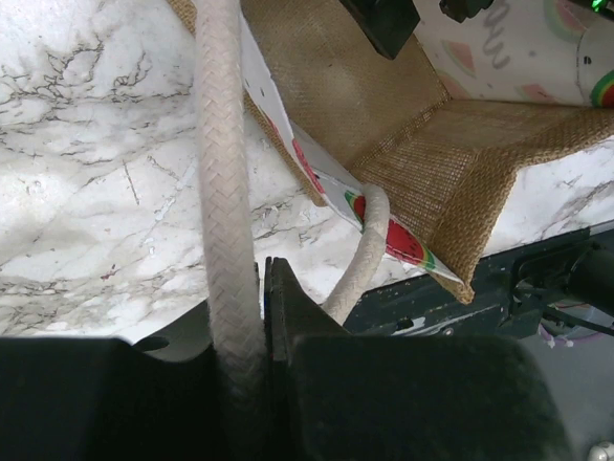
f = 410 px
(1) Find the left/right offset of the bag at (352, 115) relative to the tips of the gripper.
Options: 6 centimeters to the right | 6 centimeters to the left
Solution: 6 centimeters to the right
(2) Find the depth of the bag.
Options: 30 centimeters | 21 centimeters
Solution: 30 centimeters
